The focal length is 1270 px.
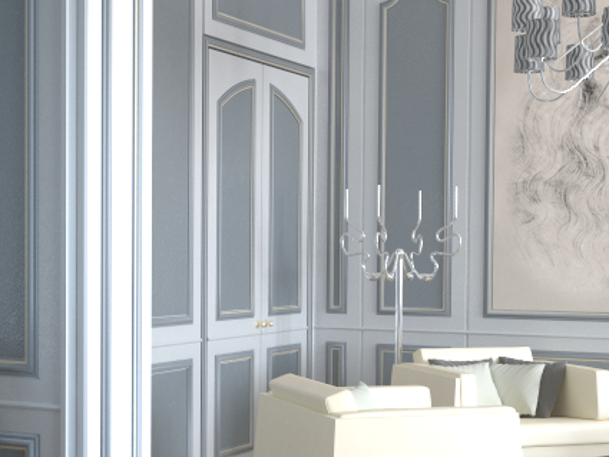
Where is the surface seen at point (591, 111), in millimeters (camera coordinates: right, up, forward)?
(1408, 575, 6356)

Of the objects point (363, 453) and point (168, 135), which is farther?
point (168, 135)

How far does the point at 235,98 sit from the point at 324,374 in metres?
1.68

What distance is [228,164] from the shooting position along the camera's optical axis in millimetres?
6090

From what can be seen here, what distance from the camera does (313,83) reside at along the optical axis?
694cm

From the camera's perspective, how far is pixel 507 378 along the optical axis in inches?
232

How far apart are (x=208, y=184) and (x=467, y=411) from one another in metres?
2.13

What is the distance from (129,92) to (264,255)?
305 centimetres

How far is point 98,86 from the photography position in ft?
10.8

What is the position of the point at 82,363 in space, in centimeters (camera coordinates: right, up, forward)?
(-57, -35, 325)

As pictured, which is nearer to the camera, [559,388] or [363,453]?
[363,453]

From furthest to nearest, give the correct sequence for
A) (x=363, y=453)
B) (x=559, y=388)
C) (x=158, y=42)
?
(x=559, y=388) > (x=158, y=42) > (x=363, y=453)

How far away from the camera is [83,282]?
3.26m

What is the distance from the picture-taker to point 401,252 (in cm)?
620

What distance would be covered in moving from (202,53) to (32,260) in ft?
8.98

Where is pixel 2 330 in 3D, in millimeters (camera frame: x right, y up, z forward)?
(-806, -271, 3349)

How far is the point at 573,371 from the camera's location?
581 centimetres

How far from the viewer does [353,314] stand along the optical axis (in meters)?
6.87

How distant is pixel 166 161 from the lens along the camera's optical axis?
558 centimetres

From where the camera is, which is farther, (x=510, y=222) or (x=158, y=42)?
(x=510, y=222)

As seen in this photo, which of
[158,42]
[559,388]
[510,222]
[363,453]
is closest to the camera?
[363,453]

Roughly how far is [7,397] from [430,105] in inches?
151

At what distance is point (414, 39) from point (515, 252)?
124 centimetres
